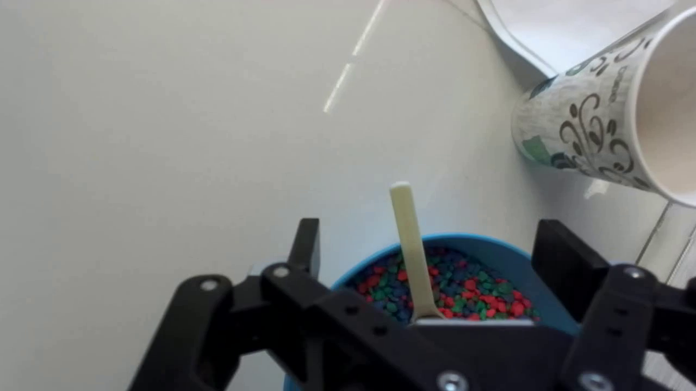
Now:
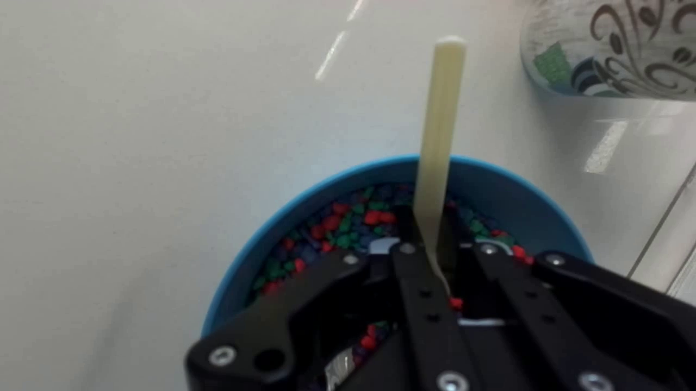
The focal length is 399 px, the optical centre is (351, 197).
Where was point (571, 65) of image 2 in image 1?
[549, 153]
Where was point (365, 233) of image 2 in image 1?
[397, 286]
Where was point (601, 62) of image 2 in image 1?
[569, 157]
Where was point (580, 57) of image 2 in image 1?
[555, 150]
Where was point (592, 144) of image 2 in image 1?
[575, 201]
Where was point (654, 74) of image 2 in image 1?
[605, 172]
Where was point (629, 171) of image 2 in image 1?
[607, 221]
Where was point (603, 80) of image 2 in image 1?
[573, 167]
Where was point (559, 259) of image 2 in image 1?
on the gripper
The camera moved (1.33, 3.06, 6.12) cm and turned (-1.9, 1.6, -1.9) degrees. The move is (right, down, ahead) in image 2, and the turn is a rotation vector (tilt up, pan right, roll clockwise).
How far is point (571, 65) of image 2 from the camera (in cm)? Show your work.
Match in image 1: (549, 153)
Lens distortion: small
Without the rotation = (549, 153) rotated by (1.9, -1.6, 1.9) degrees = (538, 147)
Shift in y = 147 - 65 = 82 px
Pixels from centre = 147 - 197 = -50 px
Depth = (focal length · move down - pixels from centre · move ahead) / shift = (399 · 3.06 - (-50) · 6.12) / 82 = (1220.94 - (-306)) / 82 = 1526.94 / 82 = 18.6 cm
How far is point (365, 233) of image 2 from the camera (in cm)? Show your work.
Match in image 1: (397, 286)
Lens distortion: small
Without the rotation = (397, 286) rotated by (1.9, -1.6, 1.9) degrees = (383, 273)
Shift in y = 273 - 233 = 40 px
Pixels from centre = 273 - 197 = 76 px
Depth = (focal length · move down - pixels from centre · move ahead) / shift = (399 · 3.06 - 76 · 6.12) / 40 = (1220.94 - 465.12) / 40 = 755.82 / 40 = 18.9 cm
